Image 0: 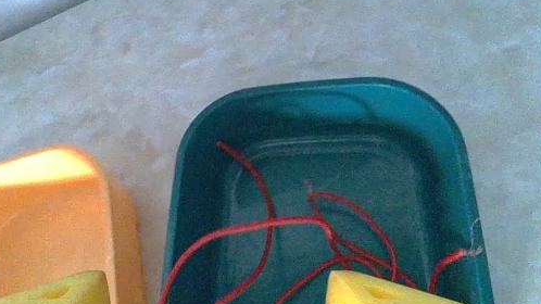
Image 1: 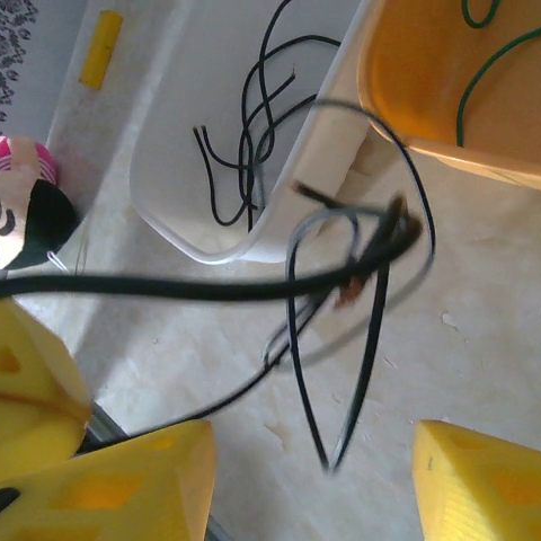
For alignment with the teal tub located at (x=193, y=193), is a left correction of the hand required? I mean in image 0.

Yep

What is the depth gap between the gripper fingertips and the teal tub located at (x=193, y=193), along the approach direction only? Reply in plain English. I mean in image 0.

The teal tub located at (x=193, y=193) lies ahead of the gripper tips, along the gripper axis, by 16.2 centimetres.

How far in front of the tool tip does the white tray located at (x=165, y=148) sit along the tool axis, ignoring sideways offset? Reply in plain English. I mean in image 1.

Along the tool axis, the white tray located at (x=165, y=148) sits beyond the tool tip by 28.2 centimetres.

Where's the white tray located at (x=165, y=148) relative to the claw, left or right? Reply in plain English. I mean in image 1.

The white tray located at (x=165, y=148) is positioned to the gripper's left.

